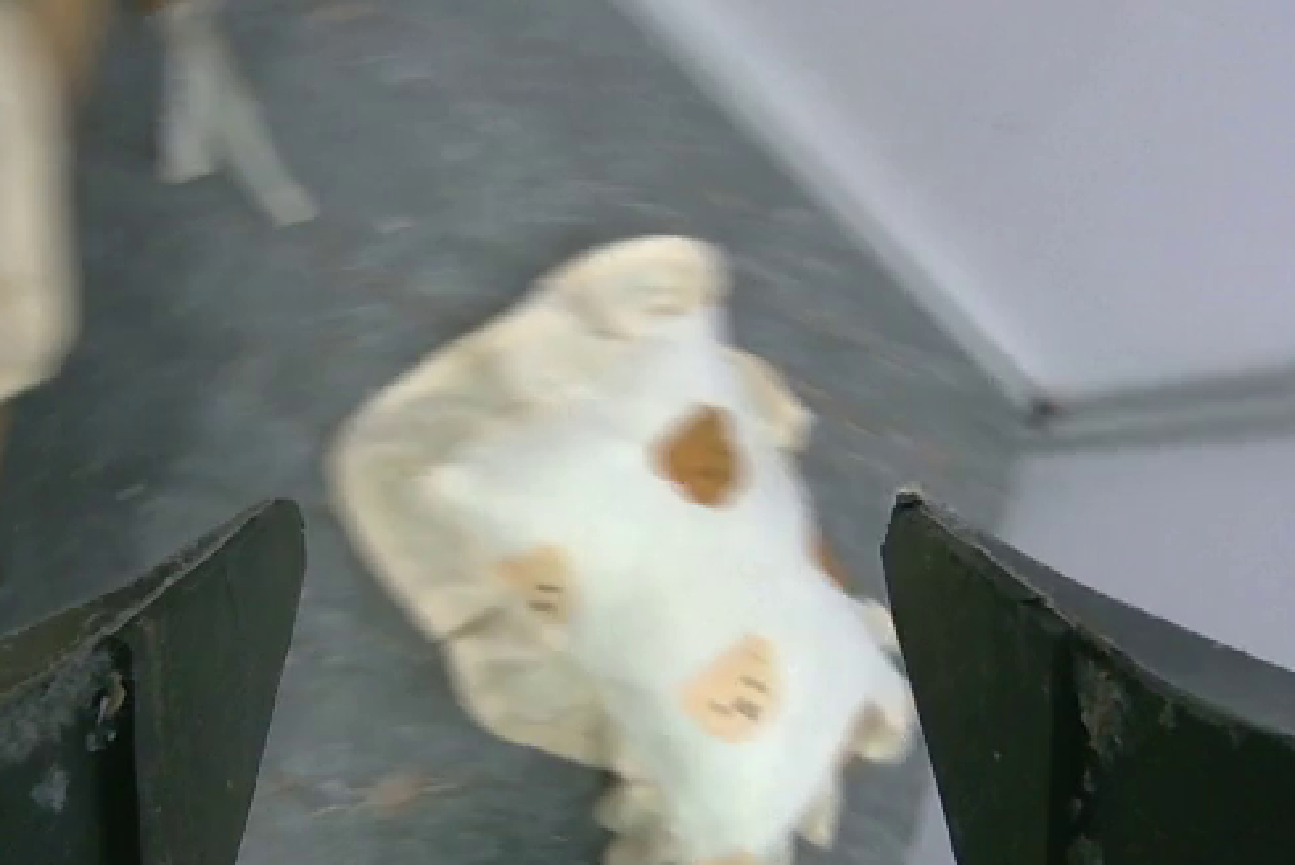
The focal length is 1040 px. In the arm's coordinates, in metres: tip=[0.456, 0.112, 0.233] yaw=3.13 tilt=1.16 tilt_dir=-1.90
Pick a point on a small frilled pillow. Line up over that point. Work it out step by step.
Small frilled pillow: at (638, 530)
Spot straight below the gripper: (183, 557)
Gap right in the image ≈ 0.136 m
Gap up in the image ≈ 0.010 m
Image right, in the arm's axes = (cos(yaw), sin(yaw)) = (cos(3.13), sin(3.13)) = (-1.000, 0.012)
Image up, in the arm's axes = (-sin(yaw), cos(yaw)) = (-0.012, -1.000)
Move = gap right * image right + gap up * image up = 0.136 * (-1.000, 0.012) + 0.010 * (-0.012, -1.000) = (-0.136, -0.008) m
Goal = tip + move = (0.456, 0.112) + (-0.136, -0.008) = (0.320, 0.104) m
Length of the move = sqrt((-0.136)^2 + (-0.008)^2) = 0.136 m
Lined up before the move (within 0.02 m)? 0.136 >= 0.02, so no
